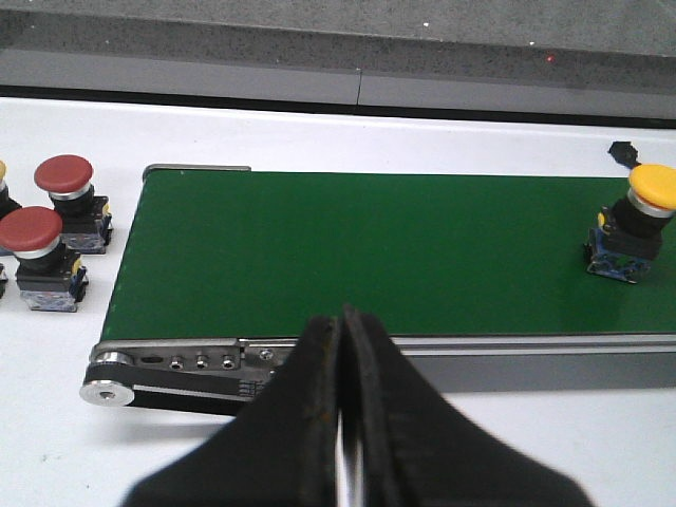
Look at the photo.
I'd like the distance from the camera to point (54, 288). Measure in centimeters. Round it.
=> 35 centimeters
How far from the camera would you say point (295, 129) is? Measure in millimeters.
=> 556 millimeters
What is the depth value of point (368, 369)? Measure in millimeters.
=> 87 millimeters
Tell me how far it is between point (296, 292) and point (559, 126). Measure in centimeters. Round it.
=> 43 centimeters
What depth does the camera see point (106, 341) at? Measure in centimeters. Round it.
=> 29 centimeters
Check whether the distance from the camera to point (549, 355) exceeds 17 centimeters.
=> yes
